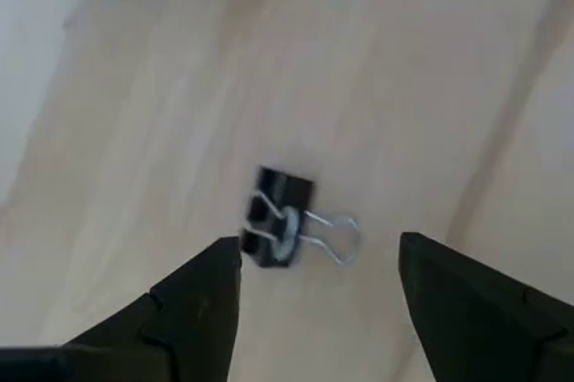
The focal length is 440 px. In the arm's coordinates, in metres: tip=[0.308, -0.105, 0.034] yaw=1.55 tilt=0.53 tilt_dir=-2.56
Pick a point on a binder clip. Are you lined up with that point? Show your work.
Binder clip: pixel (280, 215)
Going straight down, the gripper lands at: (346, 236)
Offset right in the image ≈ -0.021 m
Offset up in the image ≈ 0.008 m
Image right, in the arm's axes = (cos(yaw), sin(yaw)) = (cos(1.55), sin(1.55)) = (0.021, 1.000)
Image up, in the arm's axes = (-sin(yaw), cos(yaw)) = (-1.000, 0.021)
Move = offset right × image right + offset up × image up = -0.021 × (0.021, 1.000) + 0.008 × (-1.000, 0.021) = (-0.008, -0.021) m
Target = tip + move = (0.308, -0.105) + (-0.008, -0.021) = (0.300, -0.126) m
Distance to move = √((-0.008)² + (-0.021)²) = 0.022 m
Lined up (within 0.02 m)? 0.022 ≥ 0.02, so no
